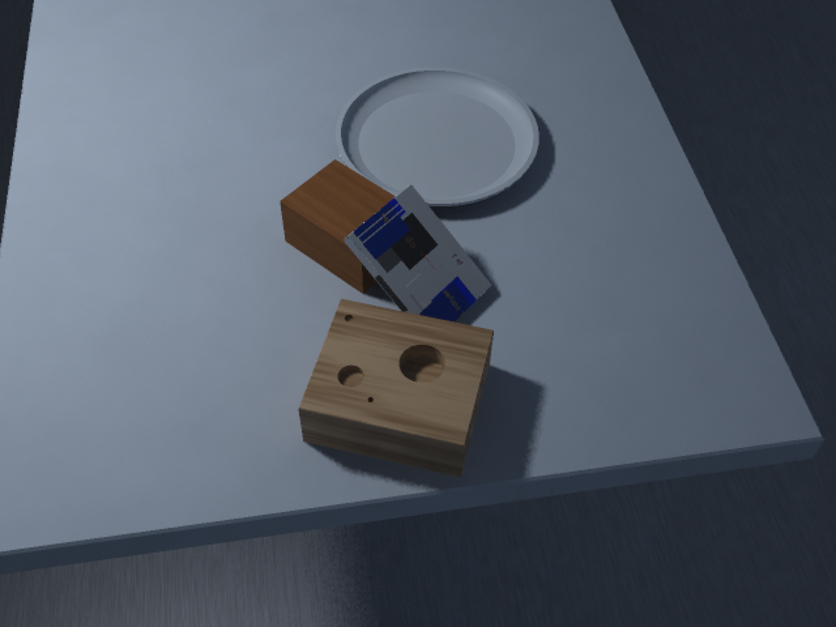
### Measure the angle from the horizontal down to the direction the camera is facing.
52°

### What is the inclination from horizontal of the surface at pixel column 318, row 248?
90°

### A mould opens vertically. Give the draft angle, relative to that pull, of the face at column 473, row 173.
90°

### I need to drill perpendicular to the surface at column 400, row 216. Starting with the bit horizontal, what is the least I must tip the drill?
56°

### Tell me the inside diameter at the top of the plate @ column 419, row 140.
7 in

